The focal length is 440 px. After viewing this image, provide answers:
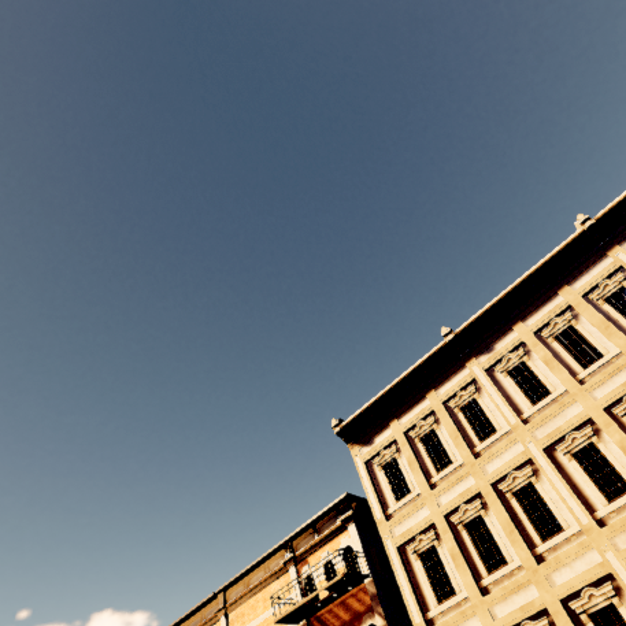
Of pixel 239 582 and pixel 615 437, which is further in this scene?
pixel 239 582

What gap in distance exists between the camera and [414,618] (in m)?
10.5

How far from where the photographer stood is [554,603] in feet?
28.0

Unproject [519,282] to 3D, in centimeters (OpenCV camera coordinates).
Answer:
(623, -83, 1271)

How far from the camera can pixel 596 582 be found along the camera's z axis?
835cm

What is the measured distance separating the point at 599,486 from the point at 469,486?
3224mm

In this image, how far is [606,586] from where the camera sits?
8105mm

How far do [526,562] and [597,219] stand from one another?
9.38 m

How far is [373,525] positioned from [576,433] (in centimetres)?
834

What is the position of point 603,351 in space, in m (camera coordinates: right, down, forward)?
(7.62, 1.04, 10.70)

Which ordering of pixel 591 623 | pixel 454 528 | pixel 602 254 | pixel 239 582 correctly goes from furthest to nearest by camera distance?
pixel 239 582 > pixel 602 254 > pixel 454 528 > pixel 591 623

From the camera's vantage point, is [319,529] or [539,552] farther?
[319,529]

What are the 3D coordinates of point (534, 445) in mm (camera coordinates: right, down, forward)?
(5795, 3489, 10546)

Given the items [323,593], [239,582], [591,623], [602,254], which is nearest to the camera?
[591,623]

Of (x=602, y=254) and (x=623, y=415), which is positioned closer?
(x=623, y=415)

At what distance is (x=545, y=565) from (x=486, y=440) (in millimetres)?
3445

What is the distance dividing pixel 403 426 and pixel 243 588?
963cm

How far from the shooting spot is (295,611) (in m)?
13.1

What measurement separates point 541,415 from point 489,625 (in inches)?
207

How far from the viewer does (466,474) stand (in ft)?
37.7

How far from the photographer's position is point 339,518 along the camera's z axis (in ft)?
49.3

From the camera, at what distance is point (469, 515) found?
10.9 meters

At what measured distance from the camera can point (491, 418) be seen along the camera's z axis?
39.2ft
